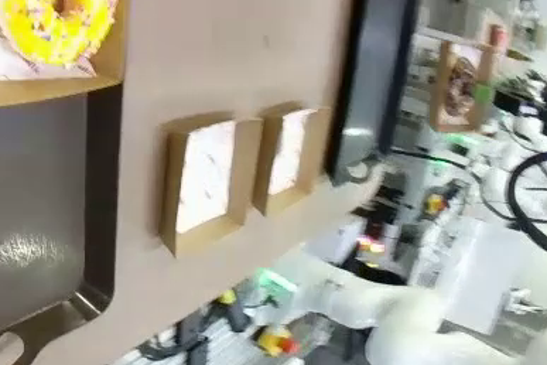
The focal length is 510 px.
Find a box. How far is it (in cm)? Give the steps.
Position in the image: (183, 242)
Edge pixels: (206, 247), (215, 114)
Size in the image = sqrt((215 - 206)**2 + (247 - 114)**2) = 133 px
Actual size ~ 15.3 cm
Distance from the camera = focal length * actual size / size in the image = 510 * 15.3 / 133 = 58.7 cm
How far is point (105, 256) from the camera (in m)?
0.470
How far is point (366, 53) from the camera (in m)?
0.805
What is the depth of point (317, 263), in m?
1.138
